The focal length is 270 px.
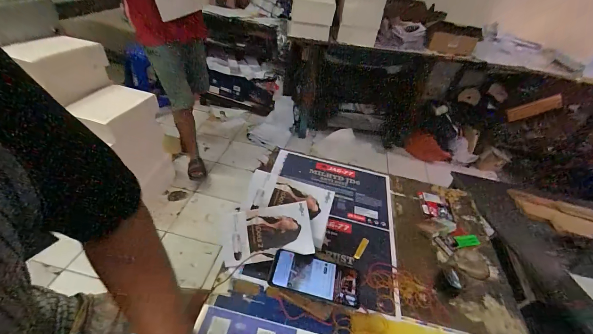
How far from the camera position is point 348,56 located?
1.857m

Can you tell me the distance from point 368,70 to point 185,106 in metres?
1.291

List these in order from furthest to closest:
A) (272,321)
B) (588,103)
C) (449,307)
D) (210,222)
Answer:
(588,103) → (210,222) → (449,307) → (272,321)

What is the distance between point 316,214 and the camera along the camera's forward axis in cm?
54.7

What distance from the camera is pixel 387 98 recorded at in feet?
7.031

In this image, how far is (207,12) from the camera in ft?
6.664

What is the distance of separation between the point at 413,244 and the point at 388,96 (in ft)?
5.644

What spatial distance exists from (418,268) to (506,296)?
0.618 feet

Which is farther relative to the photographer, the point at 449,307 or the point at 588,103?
the point at 588,103

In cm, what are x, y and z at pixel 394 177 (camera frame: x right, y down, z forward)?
(30.5, 3.3, 84.0)

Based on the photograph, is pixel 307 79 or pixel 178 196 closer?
pixel 178 196

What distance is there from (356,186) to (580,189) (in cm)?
228.1

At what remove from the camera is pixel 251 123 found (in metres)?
2.227

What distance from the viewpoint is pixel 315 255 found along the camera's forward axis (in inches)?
20.53

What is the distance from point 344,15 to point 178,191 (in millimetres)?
1446

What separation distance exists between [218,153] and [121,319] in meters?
1.637

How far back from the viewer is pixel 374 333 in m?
0.475

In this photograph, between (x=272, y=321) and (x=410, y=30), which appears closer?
(x=272, y=321)

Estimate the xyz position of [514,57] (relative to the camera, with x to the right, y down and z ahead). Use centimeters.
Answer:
(158.0, -79.2, 196.4)

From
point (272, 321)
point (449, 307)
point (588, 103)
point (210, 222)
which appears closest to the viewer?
point (272, 321)

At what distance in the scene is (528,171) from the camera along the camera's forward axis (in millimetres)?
2135

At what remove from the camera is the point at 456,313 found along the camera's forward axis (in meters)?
0.524

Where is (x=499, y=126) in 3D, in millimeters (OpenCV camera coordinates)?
(1510, -303, 2012)
